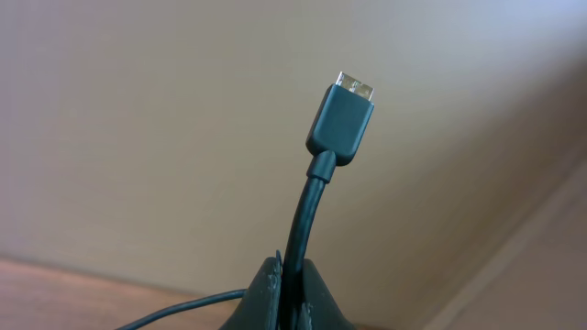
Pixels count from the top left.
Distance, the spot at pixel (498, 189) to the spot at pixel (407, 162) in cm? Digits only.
18.9

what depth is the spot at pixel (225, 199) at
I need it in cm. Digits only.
41.6

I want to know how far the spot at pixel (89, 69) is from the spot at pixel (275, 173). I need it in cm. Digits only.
24.6

